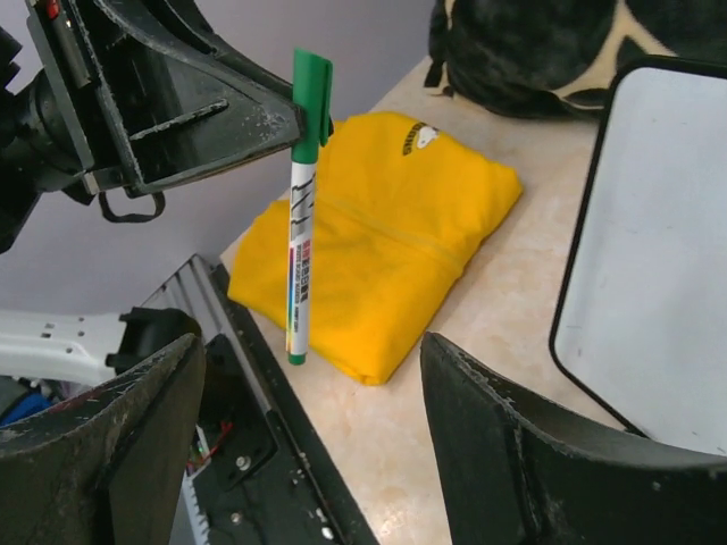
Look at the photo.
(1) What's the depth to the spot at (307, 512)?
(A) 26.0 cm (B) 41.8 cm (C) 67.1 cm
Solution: (B)
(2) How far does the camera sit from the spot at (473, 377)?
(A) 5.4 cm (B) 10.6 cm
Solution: (B)
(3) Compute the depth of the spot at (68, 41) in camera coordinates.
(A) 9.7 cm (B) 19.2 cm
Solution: (B)
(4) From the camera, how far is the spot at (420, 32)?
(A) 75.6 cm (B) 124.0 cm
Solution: (A)
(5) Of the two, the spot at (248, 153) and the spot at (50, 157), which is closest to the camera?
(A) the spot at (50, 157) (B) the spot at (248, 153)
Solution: (B)
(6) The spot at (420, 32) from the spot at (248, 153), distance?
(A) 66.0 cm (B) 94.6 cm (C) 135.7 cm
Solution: (A)
